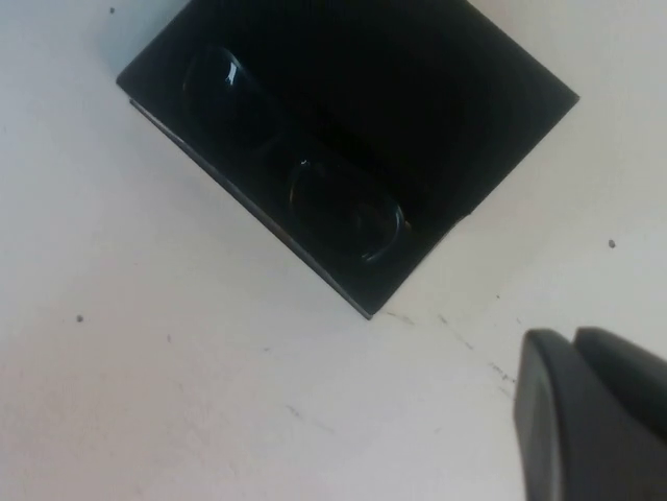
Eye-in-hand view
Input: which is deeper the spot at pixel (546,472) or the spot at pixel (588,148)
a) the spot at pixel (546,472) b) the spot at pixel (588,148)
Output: b
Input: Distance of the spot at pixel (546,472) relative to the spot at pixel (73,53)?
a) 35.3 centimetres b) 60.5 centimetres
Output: a
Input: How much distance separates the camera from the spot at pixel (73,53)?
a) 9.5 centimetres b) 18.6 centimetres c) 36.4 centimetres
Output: c
